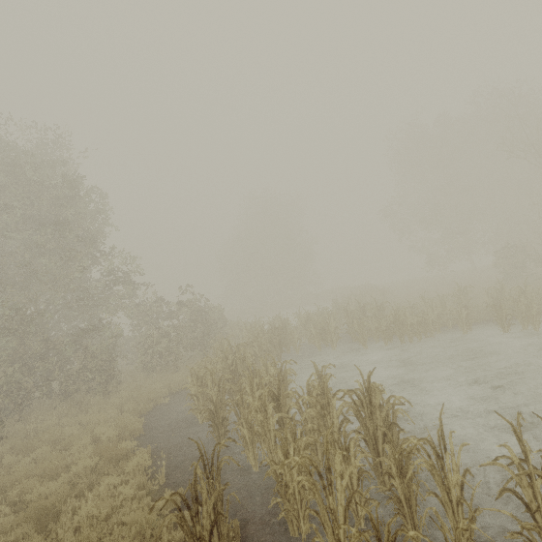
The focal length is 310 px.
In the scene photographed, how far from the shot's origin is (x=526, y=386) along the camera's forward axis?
8334mm

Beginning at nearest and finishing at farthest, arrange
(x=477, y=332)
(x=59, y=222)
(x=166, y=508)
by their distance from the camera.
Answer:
(x=166, y=508), (x=59, y=222), (x=477, y=332)

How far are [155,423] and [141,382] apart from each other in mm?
5371

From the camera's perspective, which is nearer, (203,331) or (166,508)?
(166,508)

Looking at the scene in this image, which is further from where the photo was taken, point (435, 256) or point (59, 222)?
point (435, 256)

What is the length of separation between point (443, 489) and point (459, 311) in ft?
38.8

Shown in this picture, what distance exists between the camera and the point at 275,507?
5659mm

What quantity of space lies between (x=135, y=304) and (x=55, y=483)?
475 inches

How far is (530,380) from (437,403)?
2657mm

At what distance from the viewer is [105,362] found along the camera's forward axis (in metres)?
15.0

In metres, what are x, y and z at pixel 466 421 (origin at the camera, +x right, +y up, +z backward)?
(4.40, -3.40, -7.26)

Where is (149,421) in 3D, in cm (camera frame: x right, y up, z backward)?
(-434, -533, -1115)

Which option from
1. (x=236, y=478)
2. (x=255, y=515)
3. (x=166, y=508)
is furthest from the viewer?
(x=236, y=478)

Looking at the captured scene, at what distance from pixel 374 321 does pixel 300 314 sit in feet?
22.2

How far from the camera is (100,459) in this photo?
8.29 meters

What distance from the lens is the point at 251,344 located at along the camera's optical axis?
14.5 m

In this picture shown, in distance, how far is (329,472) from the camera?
4.06 meters

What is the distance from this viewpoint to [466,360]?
10.9 meters

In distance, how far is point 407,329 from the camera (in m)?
14.0

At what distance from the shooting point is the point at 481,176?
3254 centimetres

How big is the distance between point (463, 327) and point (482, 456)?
9033 millimetres

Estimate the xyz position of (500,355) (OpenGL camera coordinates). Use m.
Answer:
(7.74, -2.84, -10.75)
